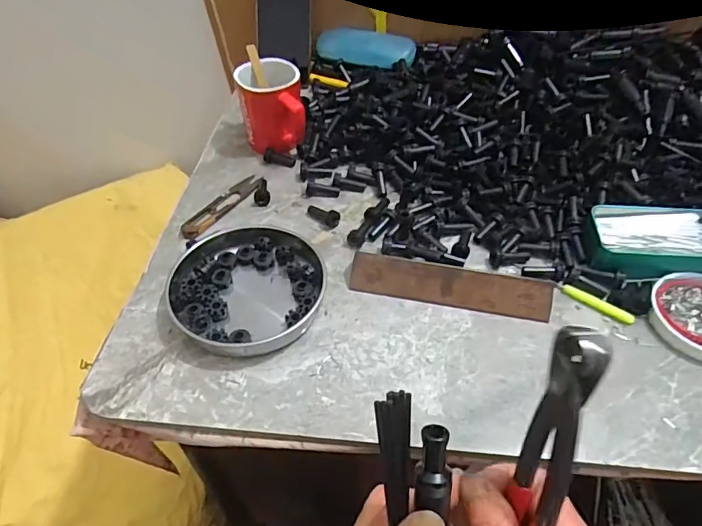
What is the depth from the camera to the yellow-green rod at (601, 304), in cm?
44.4
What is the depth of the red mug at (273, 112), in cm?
59.1
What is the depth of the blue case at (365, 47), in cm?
71.3
